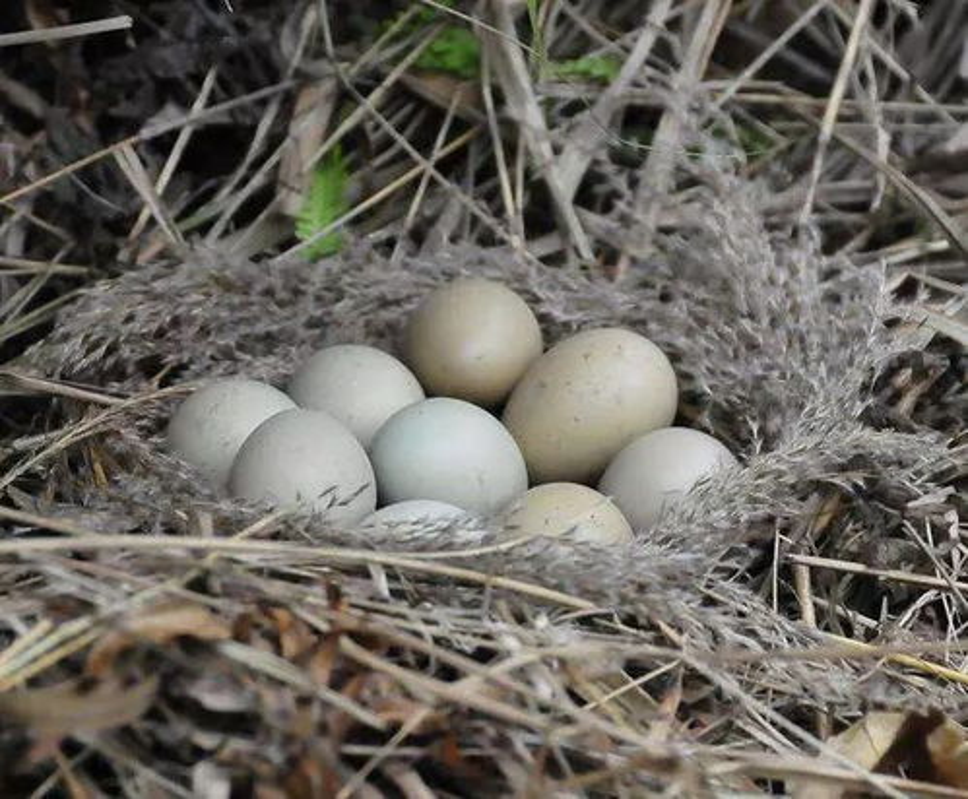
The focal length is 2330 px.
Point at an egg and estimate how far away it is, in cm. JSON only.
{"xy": [590, 402], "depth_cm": 59.6}
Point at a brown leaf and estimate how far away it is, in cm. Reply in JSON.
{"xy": [156, 633], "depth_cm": 45.6}
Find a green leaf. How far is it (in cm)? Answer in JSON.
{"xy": [324, 206], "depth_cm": 67.8}
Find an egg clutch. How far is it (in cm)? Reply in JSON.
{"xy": [462, 425], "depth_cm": 58.3}
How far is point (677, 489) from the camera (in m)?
0.572
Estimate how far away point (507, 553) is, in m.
0.518
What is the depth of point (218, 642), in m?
0.461
